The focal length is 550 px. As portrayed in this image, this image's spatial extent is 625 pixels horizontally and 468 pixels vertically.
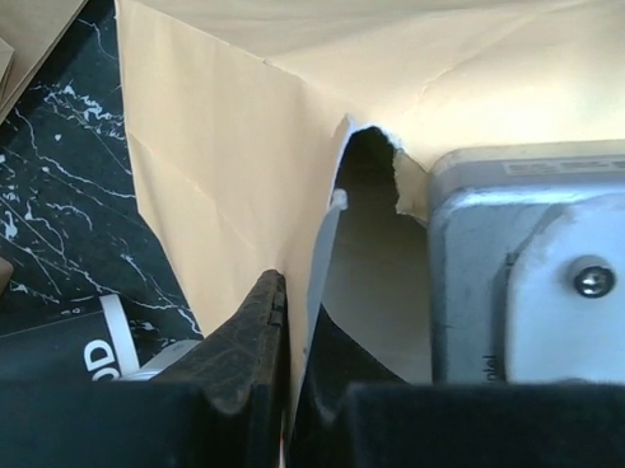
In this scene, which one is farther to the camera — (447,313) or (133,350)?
(133,350)

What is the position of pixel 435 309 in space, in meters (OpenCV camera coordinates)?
(0.018, 0.011, 0.083)

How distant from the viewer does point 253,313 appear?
10.7 centimetres

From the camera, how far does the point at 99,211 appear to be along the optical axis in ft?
1.383

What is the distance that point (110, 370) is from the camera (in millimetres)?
373

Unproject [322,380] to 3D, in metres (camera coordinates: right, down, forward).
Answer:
(0.001, 0.020, 0.077)

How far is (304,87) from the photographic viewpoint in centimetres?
10.8

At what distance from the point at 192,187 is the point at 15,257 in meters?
0.317

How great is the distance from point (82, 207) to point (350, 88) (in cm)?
37.1

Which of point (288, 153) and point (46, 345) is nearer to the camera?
point (288, 153)

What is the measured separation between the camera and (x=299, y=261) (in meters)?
0.115

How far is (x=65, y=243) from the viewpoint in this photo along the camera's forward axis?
1.392 feet

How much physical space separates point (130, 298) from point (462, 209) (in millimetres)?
395

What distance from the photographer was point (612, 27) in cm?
9.7

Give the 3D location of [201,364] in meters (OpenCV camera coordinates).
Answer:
(-0.017, 0.020, 0.083)

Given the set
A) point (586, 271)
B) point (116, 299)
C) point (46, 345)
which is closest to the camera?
point (586, 271)

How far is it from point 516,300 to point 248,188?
0.265 ft

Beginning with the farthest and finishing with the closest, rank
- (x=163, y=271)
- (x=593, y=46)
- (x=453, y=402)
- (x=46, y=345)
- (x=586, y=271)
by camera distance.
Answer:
(x=163, y=271), (x=46, y=345), (x=593, y=46), (x=586, y=271), (x=453, y=402)

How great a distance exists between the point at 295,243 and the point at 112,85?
34.7 cm

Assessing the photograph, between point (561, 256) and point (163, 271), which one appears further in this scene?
point (163, 271)

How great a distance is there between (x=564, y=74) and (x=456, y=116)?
0.063ft

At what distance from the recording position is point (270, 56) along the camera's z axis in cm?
12.3

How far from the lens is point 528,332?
0.078 m
